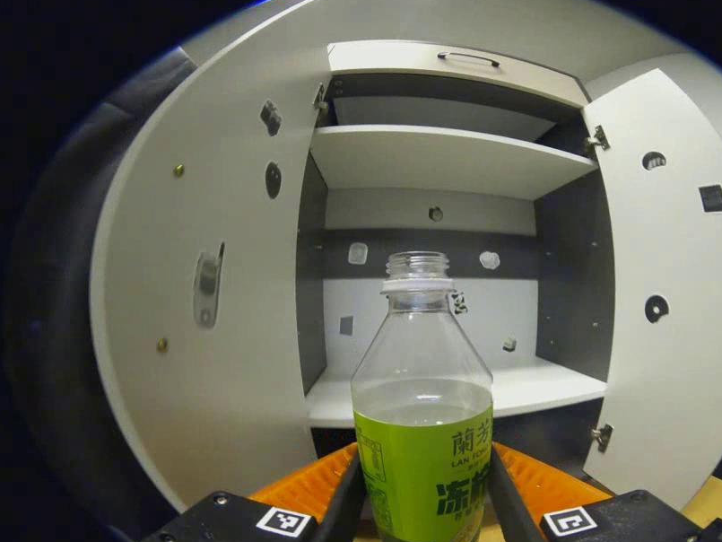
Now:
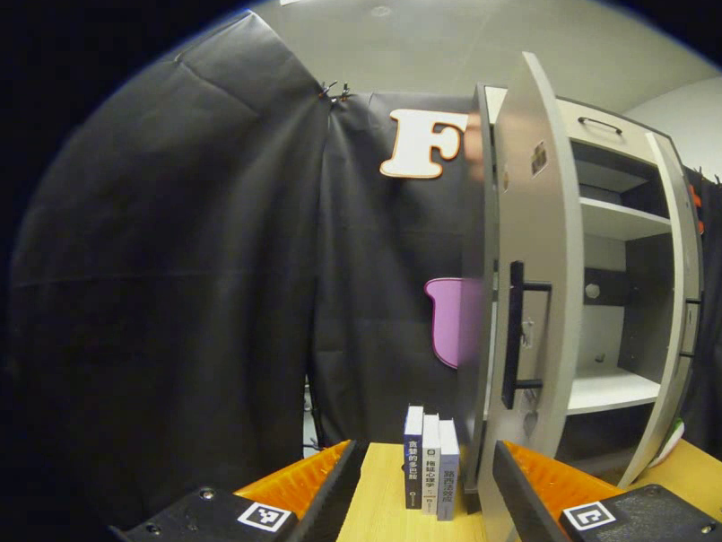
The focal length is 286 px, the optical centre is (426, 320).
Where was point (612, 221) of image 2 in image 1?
[494, 161]
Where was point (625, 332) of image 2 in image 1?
[541, 312]
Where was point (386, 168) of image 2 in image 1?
hidden
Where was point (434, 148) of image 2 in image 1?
hidden
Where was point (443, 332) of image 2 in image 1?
hidden
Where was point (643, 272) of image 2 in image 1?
[557, 235]
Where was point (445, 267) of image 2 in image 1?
hidden
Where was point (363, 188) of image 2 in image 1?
hidden
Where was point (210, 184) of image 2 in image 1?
out of view
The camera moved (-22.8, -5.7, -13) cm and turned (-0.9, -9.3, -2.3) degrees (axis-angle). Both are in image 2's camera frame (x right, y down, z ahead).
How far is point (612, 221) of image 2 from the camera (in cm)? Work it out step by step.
In image 1: (494, 161)
Lens distortion: too large to triangulate
Depth ~ 52.2 cm
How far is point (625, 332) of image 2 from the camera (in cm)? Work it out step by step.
In image 1: (541, 312)
Lens distortion: too large to triangulate
Depth ~ 71.5 cm
